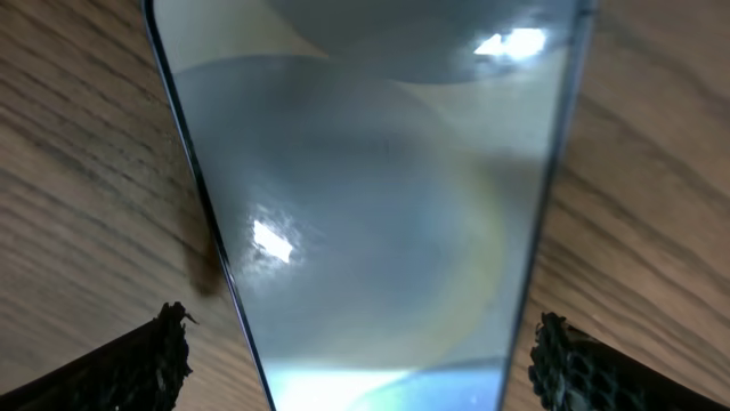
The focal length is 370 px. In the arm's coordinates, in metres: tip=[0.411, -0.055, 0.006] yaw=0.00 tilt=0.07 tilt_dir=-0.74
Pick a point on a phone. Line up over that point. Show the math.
Phone: at (371, 112)
Spot straight below the gripper: (360, 306)
Gap right in the picture ≈ 0.002 m
Gap up in the picture ≈ 0.054 m
Picture right, in the arm's axes = (cos(yaw), sin(yaw)) = (cos(0.00), sin(0.00)) = (1.000, 0.000)
Picture up, in the arm's axes = (-sin(yaw), cos(yaw)) = (0.000, 1.000)
Move = gap right × picture right + gap up × picture up = 0.002 × (1.000, 0.000) + 0.054 × (0.000, 1.000) = (0.002, 0.054) m
New position = tip + move = (0.411, -0.055) + (0.002, 0.054) = (0.413, -0.001) m
Distance to move = √(0.002² + 0.054²) = 0.054 m
Lined up before moving (within 0.02 m)? 0.054 ≥ 0.02, so no
